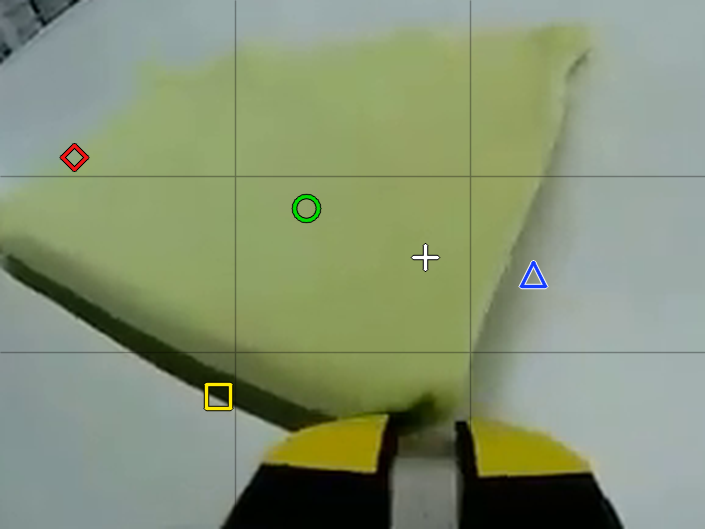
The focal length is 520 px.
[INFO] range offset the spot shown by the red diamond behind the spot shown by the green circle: 14.6 centimetres.
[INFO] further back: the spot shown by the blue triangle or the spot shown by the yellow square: The spot shown by the yellow square.
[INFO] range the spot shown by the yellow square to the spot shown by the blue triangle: 11.6 centimetres.
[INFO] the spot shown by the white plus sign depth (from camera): 16.6 centimetres.
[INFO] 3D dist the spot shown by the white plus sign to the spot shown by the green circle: 6.4 centimetres.
